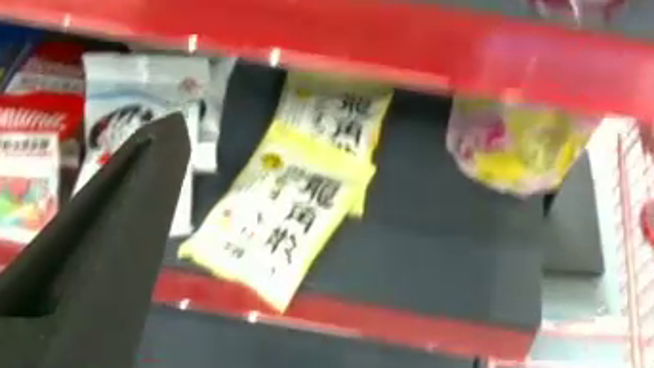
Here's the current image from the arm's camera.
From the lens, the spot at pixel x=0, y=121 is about 71 centimetres away.
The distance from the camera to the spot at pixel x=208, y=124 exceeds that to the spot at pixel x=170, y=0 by 42 centimetres.
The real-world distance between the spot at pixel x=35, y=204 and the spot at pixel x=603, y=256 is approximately 105 centimetres.
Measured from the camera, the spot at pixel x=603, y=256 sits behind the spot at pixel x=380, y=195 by 54 centimetres.
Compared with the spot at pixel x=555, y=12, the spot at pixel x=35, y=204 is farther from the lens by 41 centimetres.
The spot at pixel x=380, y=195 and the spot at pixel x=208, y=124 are 21 centimetres apart.
